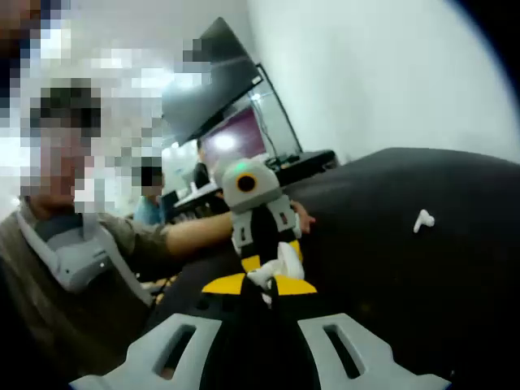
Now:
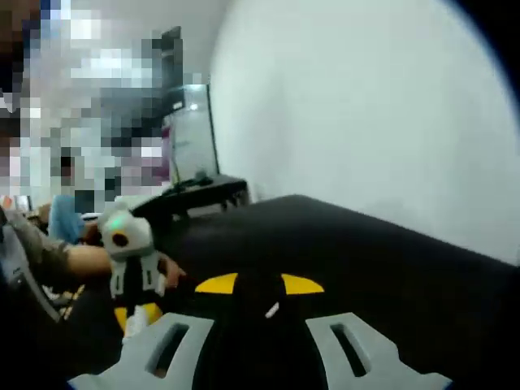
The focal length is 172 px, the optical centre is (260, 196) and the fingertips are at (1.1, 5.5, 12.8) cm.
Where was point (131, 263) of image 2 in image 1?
[256, 213]
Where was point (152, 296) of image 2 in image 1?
[291, 236]
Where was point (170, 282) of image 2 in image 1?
[303, 225]
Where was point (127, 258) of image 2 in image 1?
[251, 208]
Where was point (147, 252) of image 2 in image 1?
[275, 195]
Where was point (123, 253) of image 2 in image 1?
[248, 201]
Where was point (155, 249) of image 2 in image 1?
[283, 193]
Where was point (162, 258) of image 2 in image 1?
[291, 202]
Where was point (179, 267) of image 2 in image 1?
[307, 213]
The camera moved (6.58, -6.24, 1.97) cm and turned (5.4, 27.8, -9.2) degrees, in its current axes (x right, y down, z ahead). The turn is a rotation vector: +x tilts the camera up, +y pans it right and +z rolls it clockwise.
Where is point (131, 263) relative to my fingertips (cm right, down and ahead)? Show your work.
Same point in image 1: (256, 213)
Lens distortion: too large to triangulate
Estimated depth ≈ 18.4 cm
Right of the camera ≈ -18.7 cm
Down from the camera ≈ 9.8 cm
From the fingertips = (right, down, depth) - fingertips = (-18.7, 9.8, 18.4) - (1.1, 5.5, 12.8) = (-19.8, 4.3, 5.6) cm
Would the fingertips close on that exact spot? no
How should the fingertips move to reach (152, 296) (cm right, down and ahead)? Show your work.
Same point in image 1: (291, 236)
Lens distortion: too large to triangulate
Estimated depth ≈ 15.5 cm
Right of the camera ≈ -13.3 cm
Down from the camera ≈ 12.4 cm
From the fingertips = (right, down, depth) - fingertips = (-13.3, 12.4, 15.5) - (1.1, 5.5, 12.8) = (-14.4, 6.9, 2.7) cm
Would the fingertips close on that exact spot? no
